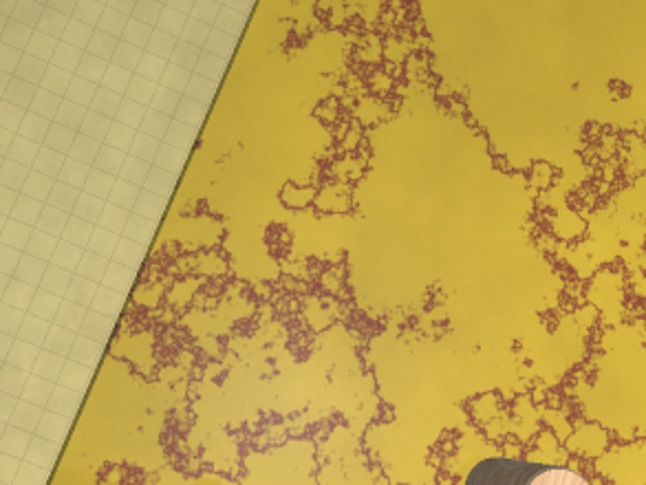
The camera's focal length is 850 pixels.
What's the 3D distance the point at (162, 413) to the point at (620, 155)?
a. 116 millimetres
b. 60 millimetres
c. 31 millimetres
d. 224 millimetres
d
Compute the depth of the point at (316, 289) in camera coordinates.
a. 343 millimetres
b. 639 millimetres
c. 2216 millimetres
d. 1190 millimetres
a
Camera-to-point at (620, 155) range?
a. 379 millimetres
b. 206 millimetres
a
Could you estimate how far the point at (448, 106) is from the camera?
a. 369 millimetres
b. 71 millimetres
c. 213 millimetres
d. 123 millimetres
a
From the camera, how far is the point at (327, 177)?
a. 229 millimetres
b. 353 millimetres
b
